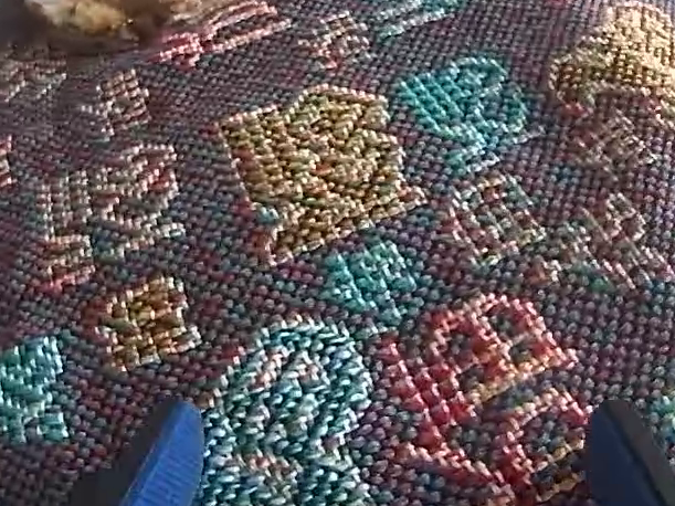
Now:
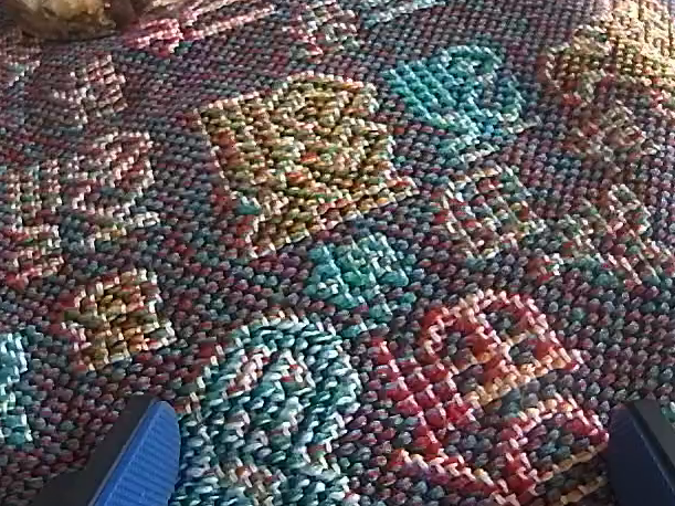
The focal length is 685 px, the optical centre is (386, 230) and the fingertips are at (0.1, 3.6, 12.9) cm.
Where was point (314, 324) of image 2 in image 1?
[329, 327]
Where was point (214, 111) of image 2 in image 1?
[235, 124]
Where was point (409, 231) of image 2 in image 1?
[417, 239]
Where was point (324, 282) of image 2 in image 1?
[338, 288]
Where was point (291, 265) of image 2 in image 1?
[308, 272]
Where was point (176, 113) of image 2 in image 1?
[198, 126]
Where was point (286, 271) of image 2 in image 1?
[303, 277]
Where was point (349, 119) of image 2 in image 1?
[362, 131]
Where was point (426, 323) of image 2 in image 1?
[433, 326]
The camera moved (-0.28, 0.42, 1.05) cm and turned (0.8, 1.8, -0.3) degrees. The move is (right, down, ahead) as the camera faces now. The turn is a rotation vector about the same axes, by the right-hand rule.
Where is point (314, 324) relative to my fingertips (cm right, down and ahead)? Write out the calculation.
Same point in image 1: (329, 327)
Lens distortion: small
With the camera's turn undone = (329, 327) rotated by (-0.8, -1.8, 0.3) degrees = (307, 337)
Shift in y = 337 - 324 = 13 px
Pixels from centre = 337 - 230 = 107 px
Depth = (focal length * move down - pixels from centre * move ahead) / shift = (685 * 0.42 - 107 * 1.05) / 13 = (287.7 - 112.35) / 13 = 175.35 / 13 = 13.5 cm
Right of the camera = (x - centre x) * depth / focal length = (314 - 386) * 13.5 / 685 = -1.4 cm
Down from the camera = (y - centre y) * depth / focal length = (324 - 230) * 13.5 / 685 = 1.9 cm
From the fingertips = (right, down, depth) - fingertips = (-1.4, 1.9, 13.5) - (0.1, 3.6, 12.9) = (-1.5, -1.7, 0.6) cm
If I closed now, would that point be between the fingertips? maybe
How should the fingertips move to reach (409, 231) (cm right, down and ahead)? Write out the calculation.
Same point in image 1: (417, 239)
Lens distortion: small
With the camera's turn undone = (417, 239) rotated by (-0.8, -1.8, 0.3) degrees = (395, 249)
Shift in y = 249 - 231 = 18 px
Pixels from centre = 249 - 230 = 19 px
Depth = (focal length * move down - pixels from centre * move ahead) / shift = (685 * 0.42 - 19 * 1.05) / 18 = (287.7 - 19.95) / 18 = 267.75 / 18 = 14.9 cm
Right of the camera = (x - centre x) * depth / focal length = (409 - 386) * 14.9 / 685 = 0.5 cm
Down from the camera = (y - centre y) * depth / focal length = (231 - 230) * 14.9 / 685 = 0.0 cm
From the fingertips = (right, down, depth) - fingertips = (0.5, 0.0, 14.9) - (0.1, 3.6, 12.9) = (0.4, -3.6, 2.0) cm
If I closed now, would that point be between the fingertips? no
